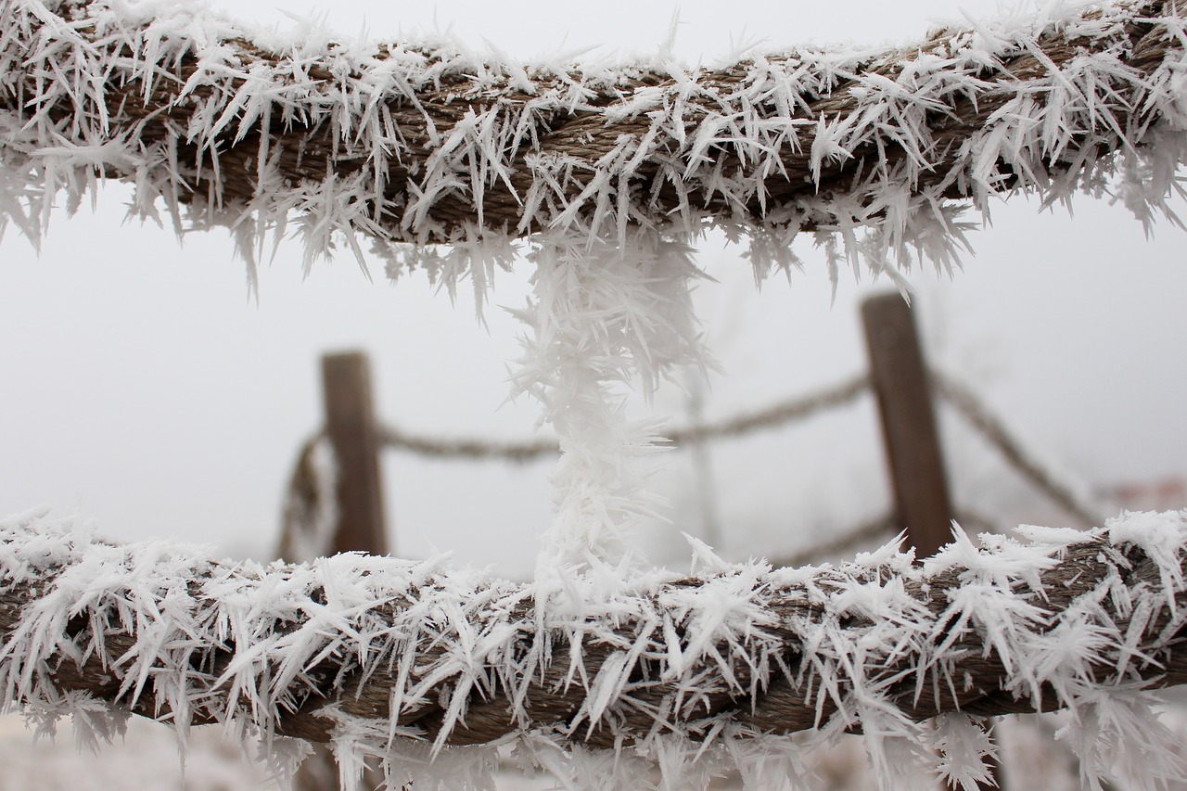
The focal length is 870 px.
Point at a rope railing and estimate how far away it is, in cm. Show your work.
Location: (797, 414)
Opposite edges: (387, 427), (1099, 510)
Apparent span = sqrt((1099 - 387)^2 + (510 - 427)^2) = 717 px
True span: about 224.2 cm
Depth = focal length * true span / apparent span = 870 * 224.2 / 717 = 272.0 cm
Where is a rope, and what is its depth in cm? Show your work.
Location: (675, 435)
Opposite edges: (387, 445), (868, 385)
Apparent span = sqrt((868 - 387)^2 + (445 - 385)^2) = 485 px
True span: about 153.3 cm
Depth = focal length * true span / apparent span = 870 * 153.3 / 485 = 275.0 cm
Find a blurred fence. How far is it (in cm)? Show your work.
Location: (369, 437)
Opposite edges: (298, 466), (1076, 485)
Apparent span = sqrt((1076 - 298)^2 + (485 - 466)^2) = 778 px
True span: about 237.9 cm
Depth = focal length * true span / apparent span = 870 * 237.9 / 778 = 266.0 cm
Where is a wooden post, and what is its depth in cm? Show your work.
Location: (907, 422)
Opposite edges: (883, 296), (933, 553)
Apparent span = sqrt((933 - 883)^2 + (553 - 296)^2) = 262 px
True span: about 77.5 cm
Depth = focal length * true span / apparent span = 870 * 77.5 / 262 = 257.3 cm
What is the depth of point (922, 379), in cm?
257.8
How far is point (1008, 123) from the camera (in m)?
1.079
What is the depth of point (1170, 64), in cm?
104.6
